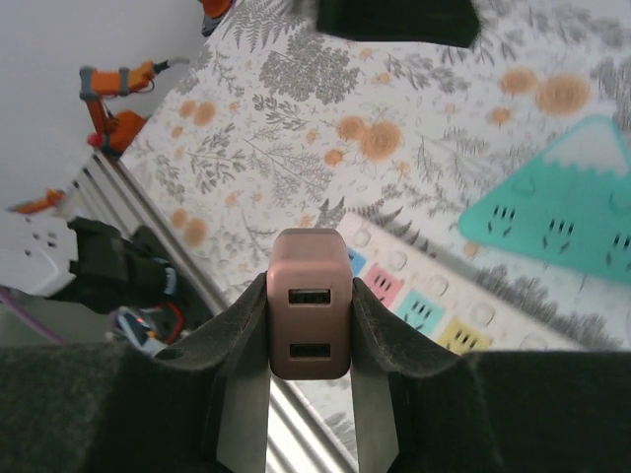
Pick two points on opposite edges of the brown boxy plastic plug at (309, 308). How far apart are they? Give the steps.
Physical size ≈ 5.3 cm
Edges: (309, 229), (309, 378)
Apparent size = 378 - 229 = 149 px
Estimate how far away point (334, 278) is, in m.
0.121
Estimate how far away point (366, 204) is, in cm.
41.3
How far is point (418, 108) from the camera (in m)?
0.414
